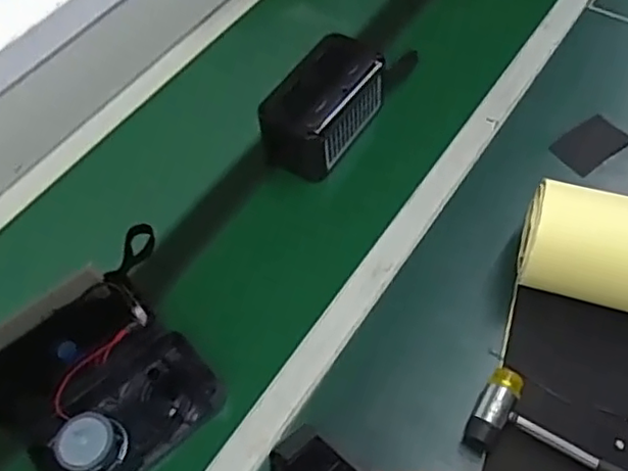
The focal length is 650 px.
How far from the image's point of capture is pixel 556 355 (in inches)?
26.19

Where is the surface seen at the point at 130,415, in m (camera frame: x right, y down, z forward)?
(-0.185, 0.182, 0.672)

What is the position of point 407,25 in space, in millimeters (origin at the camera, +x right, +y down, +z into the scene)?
(154, -344, 1047)

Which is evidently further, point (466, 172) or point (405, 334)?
point (466, 172)

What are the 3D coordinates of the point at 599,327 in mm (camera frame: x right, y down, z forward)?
(303, 97, 672)

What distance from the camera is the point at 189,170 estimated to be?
2.917 feet

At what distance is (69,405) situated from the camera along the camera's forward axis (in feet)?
2.24

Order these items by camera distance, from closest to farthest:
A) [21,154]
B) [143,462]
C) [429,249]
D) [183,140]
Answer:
[21,154] → [143,462] → [429,249] → [183,140]

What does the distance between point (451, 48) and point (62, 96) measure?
34.87 inches

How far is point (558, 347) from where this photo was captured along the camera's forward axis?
2.194 ft

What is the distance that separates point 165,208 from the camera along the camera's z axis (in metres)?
0.87

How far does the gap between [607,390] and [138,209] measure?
0.60m

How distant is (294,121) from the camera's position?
767mm

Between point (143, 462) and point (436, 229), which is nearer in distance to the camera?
point (143, 462)

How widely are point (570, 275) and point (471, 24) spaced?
1.881 feet

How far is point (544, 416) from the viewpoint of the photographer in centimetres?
63.2

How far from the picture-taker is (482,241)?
764 millimetres

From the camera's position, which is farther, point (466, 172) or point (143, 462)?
point (466, 172)

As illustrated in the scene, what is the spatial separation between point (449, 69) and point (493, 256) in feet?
1.42

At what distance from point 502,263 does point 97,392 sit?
1.546 feet

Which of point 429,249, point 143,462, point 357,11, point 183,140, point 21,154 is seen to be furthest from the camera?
point 357,11

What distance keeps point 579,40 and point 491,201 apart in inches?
13.35

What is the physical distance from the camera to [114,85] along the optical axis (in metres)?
0.31
